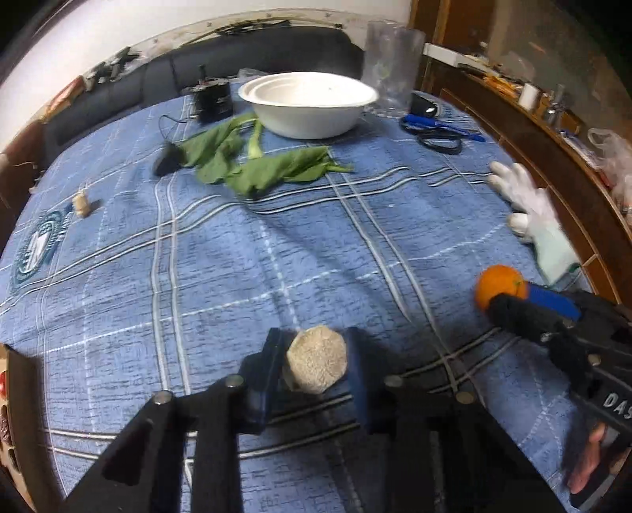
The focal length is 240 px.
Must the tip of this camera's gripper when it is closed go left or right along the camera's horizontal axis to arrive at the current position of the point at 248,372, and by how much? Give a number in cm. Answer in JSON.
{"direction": "left", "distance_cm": 2.4}

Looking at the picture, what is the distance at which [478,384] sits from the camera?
0.108 m

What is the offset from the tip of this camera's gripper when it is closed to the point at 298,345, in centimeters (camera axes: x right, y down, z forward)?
(-0.6, -0.2, -2.5)

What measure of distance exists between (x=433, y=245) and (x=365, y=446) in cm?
13.7

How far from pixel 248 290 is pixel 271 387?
0.227ft

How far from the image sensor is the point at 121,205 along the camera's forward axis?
17.5 centimetres

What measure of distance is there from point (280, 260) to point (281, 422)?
0.092 meters

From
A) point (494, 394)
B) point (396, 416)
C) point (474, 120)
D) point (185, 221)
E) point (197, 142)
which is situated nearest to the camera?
point (396, 416)

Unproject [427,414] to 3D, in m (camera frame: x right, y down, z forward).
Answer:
(0.036, 0.045, 0.060)

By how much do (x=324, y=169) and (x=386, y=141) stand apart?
9.5 centimetres

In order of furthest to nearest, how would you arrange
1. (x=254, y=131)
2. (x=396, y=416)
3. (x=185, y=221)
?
1. (x=254, y=131)
2. (x=185, y=221)
3. (x=396, y=416)

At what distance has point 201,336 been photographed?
12.2 centimetres

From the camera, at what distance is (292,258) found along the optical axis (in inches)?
5.79

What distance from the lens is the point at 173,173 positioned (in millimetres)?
195

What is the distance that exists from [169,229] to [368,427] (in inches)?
6.98

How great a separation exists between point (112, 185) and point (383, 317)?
30.2 centimetres

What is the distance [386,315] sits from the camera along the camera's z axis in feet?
0.427

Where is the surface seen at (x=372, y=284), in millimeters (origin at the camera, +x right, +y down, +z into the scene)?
(36, 8, 142)

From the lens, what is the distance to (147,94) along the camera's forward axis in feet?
2.153

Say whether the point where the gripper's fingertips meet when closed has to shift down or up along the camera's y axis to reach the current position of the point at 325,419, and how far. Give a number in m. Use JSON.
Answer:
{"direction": "down", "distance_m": 0.038}

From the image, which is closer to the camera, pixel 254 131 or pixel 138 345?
pixel 138 345

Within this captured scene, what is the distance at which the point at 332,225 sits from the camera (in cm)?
16.5

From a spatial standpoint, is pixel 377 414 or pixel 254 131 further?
pixel 254 131

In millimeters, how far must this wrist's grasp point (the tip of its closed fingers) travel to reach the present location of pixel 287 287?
31

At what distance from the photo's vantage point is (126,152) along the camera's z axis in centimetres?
23.2

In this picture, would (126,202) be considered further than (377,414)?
Yes

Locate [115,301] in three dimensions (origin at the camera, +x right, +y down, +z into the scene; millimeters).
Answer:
(-137, 21, 127)
